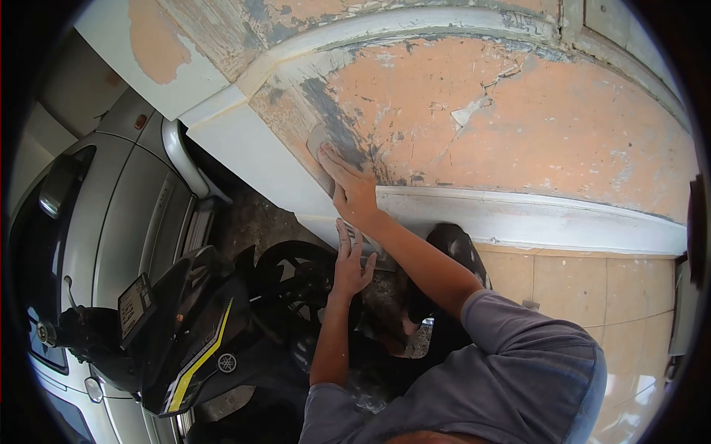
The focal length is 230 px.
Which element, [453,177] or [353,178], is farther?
[453,177]

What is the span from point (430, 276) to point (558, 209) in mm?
341

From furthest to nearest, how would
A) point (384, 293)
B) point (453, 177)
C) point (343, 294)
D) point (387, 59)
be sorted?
point (384, 293)
point (343, 294)
point (453, 177)
point (387, 59)

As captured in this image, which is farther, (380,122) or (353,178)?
(353,178)

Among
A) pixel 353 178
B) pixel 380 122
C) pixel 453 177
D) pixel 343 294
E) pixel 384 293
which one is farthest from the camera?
pixel 384 293

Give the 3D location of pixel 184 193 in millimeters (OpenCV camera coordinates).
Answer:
(-850, -187, 884)

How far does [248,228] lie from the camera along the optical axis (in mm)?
1361

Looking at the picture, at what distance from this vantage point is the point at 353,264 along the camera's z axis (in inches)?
18.98

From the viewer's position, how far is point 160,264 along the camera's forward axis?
0.717 metres

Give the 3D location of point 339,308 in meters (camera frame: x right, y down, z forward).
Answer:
(-0.037, 0.165, 0.467)

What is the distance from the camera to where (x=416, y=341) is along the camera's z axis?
88.3 centimetres

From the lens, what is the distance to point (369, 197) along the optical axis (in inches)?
13.66

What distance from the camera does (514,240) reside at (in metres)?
0.552

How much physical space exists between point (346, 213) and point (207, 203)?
1.035m

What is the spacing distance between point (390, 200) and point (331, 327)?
1.020 feet

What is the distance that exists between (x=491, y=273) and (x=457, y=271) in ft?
1.313

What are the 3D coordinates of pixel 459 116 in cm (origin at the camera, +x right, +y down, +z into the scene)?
(13.2, -14.7, 24.5)

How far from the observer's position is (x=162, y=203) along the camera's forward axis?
0.741 meters

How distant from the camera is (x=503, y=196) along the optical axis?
15.14 inches

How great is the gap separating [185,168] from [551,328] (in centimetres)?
132.8

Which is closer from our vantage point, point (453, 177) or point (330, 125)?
point (330, 125)

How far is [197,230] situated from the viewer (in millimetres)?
990

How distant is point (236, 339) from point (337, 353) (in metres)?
0.213
